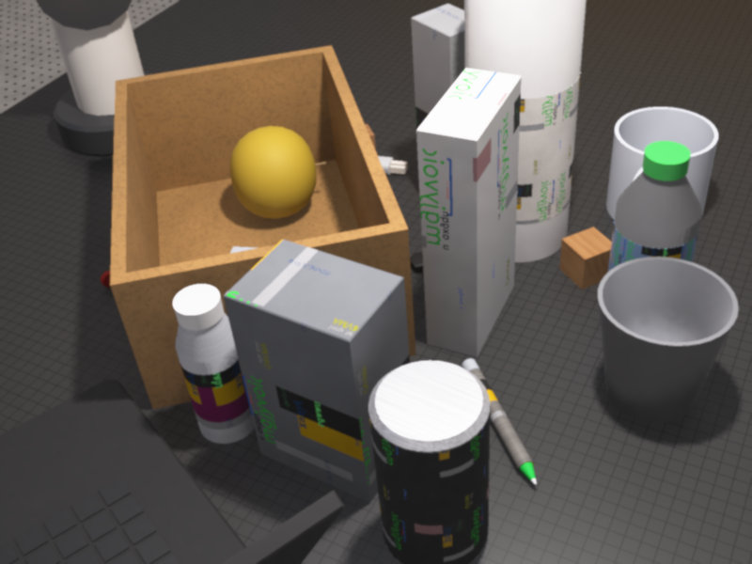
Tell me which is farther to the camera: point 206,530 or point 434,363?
point 206,530

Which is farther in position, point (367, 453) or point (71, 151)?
point (71, 151)

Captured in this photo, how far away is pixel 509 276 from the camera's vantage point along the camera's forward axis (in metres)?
0.713

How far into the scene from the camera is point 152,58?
1.117 meters

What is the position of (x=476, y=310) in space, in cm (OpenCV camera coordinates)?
(7.2, 2.1, 64.4)

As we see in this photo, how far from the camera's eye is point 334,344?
19.50 inches

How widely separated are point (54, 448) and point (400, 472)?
0.905 ft

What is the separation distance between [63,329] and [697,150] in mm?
564

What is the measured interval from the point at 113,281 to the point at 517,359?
29.7 centimetres

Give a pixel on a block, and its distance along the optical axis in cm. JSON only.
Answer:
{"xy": [586, 257], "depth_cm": 70.7}

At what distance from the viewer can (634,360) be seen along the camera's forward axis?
574 mm

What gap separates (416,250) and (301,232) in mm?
108

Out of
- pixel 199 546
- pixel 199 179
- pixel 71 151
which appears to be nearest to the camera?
pixel 199 546

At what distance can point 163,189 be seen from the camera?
87.7cm

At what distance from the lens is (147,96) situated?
814mm

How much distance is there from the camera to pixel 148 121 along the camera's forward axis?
0.830 metres

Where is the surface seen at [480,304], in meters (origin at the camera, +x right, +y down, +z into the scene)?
(0.076, 0.016, 0.649)

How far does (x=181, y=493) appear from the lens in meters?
0.582
